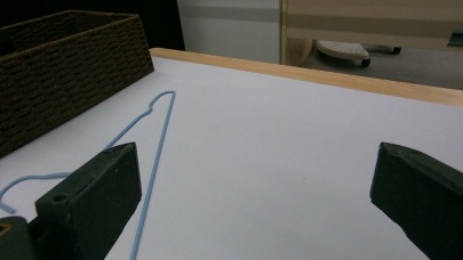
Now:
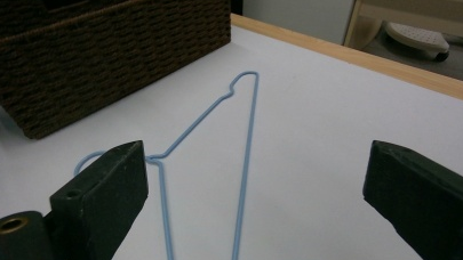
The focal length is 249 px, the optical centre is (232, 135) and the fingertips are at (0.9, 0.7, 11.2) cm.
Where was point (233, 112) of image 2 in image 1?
[150, 125]
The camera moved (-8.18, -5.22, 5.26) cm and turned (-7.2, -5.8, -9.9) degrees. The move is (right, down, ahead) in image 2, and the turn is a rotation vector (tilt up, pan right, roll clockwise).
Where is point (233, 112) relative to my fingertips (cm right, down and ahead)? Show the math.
Same point in image 1: (150, 125)
Lens distortion: small
Corrected for the turn = (150, 125) rotated by (7.2, 5.8, 9.9) degrees = (182, 82)
Parallax in x = 182 - 233 = -51 px
Pixels from centre = 182 - 232 = -50 px
Depth = (focal length × move right - pixels from centre × move ahead) / parallax = (249 × (-8.18) - (-50) × 5.26) / (-51) = (-2036.82 - (-263)) / (-51) = -1773.82 / (-51) = 34.8 cm
Right of the camera = (x - centre x) × depth / focal length = (233 - 232) × 34.8 / 249 = 0.1 cm
Down from the camera = (y - centre y) × depth / focal length = (112 - 135) × 34.8 / 249 = -3.2 cm
From the fingertips = (right, down, depth) - fingertips = (0.1, -3.2, 34.8) - (0.9, 0.7, 11.2) = (-0.8, -3.9, 23.6) cm
Between the fingers? no
